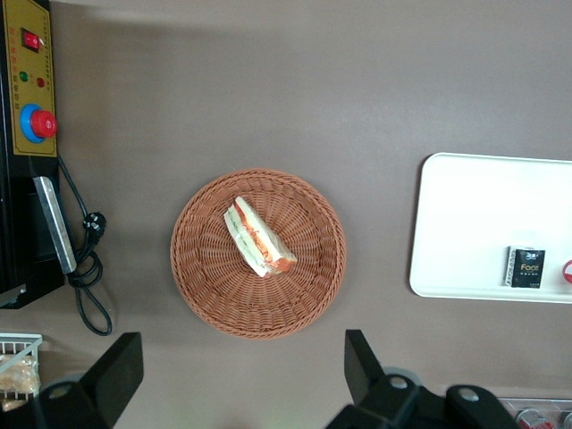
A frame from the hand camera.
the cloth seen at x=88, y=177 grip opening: Can't see any cloth.
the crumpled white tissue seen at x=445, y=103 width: Crumpled white tissue not found.
